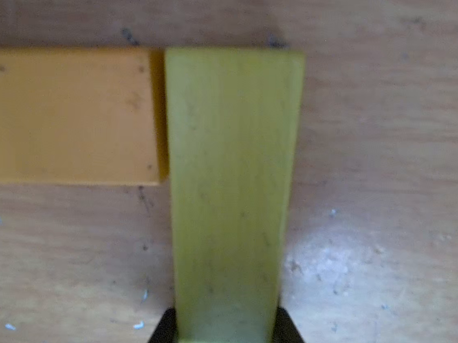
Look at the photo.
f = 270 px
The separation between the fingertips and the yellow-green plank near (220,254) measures 3.7 cm.
